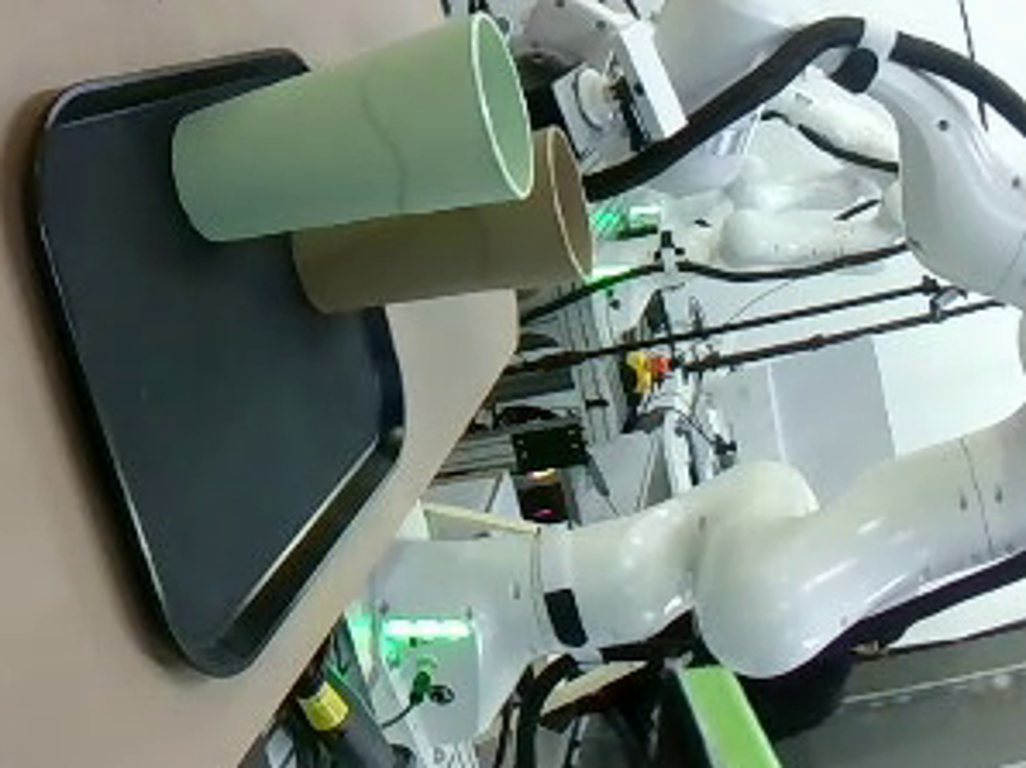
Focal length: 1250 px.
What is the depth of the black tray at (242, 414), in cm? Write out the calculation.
True size ≈ 26.5 cm
Edges: (139, 76), (305, 587)
Size in the image = √((305 - 139)² + (587 - 76)²) = 537 px
Distance = focal length · true size / size in the image = 1250 · 26.5 / 537 = 61.7 cm
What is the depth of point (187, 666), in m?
0.519
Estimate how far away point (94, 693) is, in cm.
45.3
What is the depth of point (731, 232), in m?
2.439
